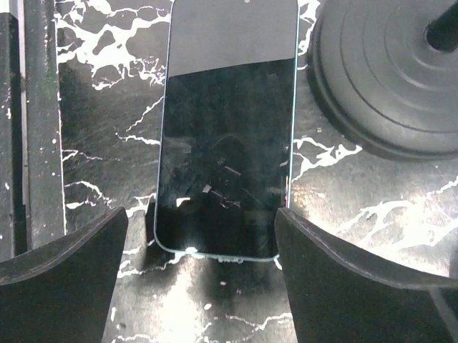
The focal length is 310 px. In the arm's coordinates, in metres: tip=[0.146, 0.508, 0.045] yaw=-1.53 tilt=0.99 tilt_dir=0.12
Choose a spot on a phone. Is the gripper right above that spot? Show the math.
Phone: at (225, 155)
Spot straight below the gripper: (205, 215)
Gap right in the picture ≈ 0.011 m
Gap up in the picture ≈ 0.033 m
Picture right, in the arm's axes = (cos(yaw), sin(yaw)) = (cos(-1.53), sin(-1.53)) = (0.041, -0.999)
Picture up, in the arm's axes = (-sin(yaw), cos(yaw)) = (0.999, 0.041)
Move = gap right × picture right + gap up × picture up = 0.011 × (0.041, -0.999) + 0.033 × (0.999, 0.041) = (0.033, -0.010) m
New position = tip + move = (0.146, 0.508) + (0.033, -0.010) = (0.179, 0.498) m
Length of the move = √(0.033² + (-0.010)²) = 0.034 m
Lined up (within 0.02 m)? 0.034 ≥ 0.02, so no
